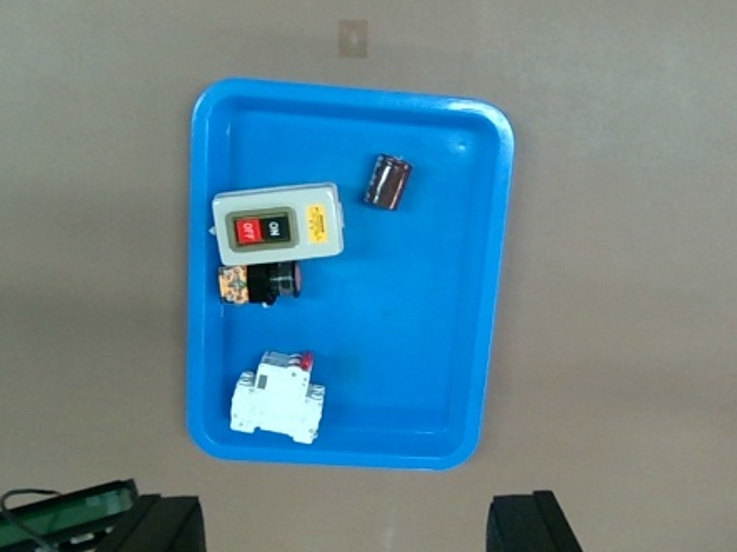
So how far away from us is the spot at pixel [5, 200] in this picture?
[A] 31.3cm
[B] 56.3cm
B
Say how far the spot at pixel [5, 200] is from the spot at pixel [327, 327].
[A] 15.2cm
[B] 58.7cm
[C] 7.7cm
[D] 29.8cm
D
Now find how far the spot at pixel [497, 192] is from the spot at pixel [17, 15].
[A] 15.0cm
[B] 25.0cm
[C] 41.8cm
C
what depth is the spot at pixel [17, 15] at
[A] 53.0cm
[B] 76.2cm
A
